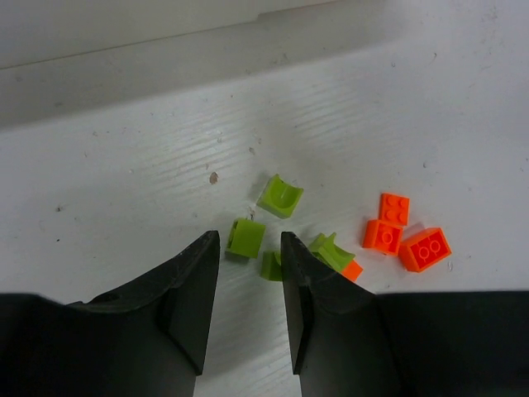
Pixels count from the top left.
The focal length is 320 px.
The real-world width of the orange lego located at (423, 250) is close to 17 mm.
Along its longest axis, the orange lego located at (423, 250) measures 27 mm.
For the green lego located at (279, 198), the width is 17 mm.
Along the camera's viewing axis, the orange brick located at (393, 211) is 177 mm out.
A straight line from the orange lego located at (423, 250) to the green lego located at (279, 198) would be 83 mm long.
